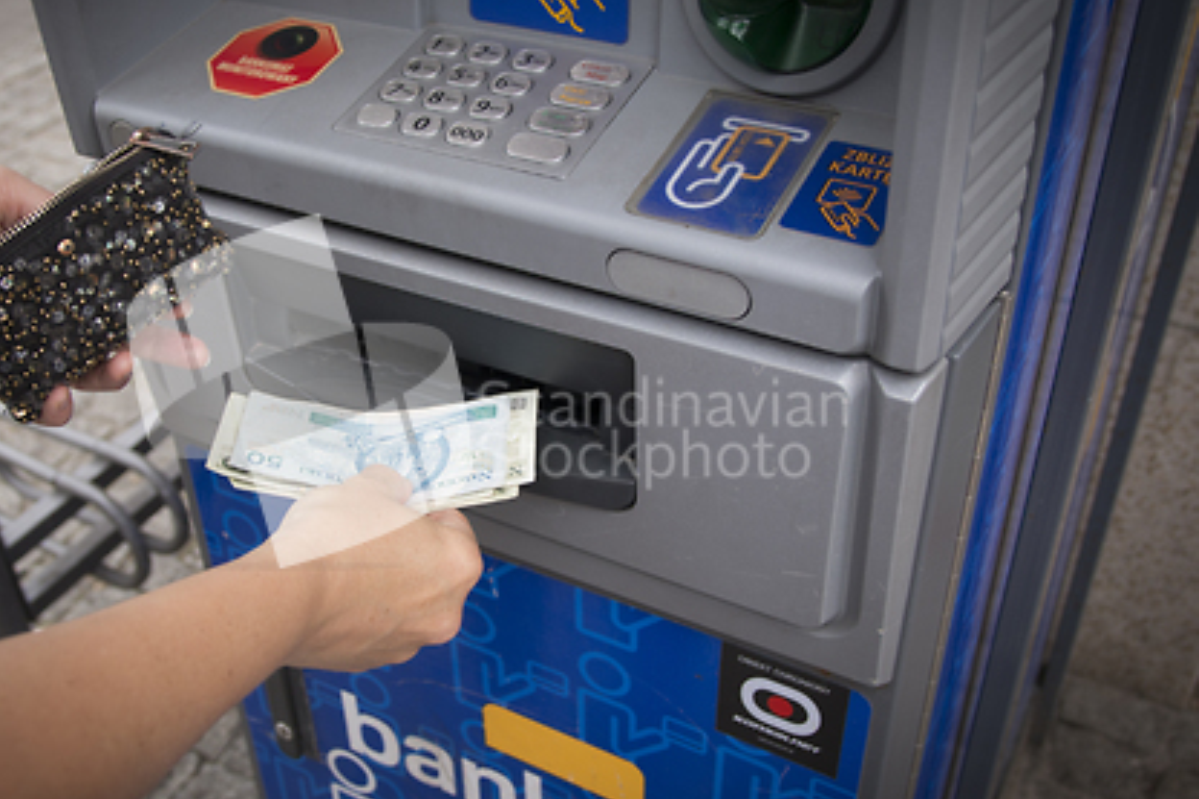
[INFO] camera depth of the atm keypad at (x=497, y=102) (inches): 27
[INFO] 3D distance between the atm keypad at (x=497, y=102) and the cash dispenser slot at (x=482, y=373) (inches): 5
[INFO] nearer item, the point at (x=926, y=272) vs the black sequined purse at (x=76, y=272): point at (x=926, y=272)
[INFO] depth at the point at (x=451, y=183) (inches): 26
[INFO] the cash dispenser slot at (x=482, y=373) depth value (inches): 29
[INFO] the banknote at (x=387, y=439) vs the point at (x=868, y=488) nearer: point at (x=868, y=488)
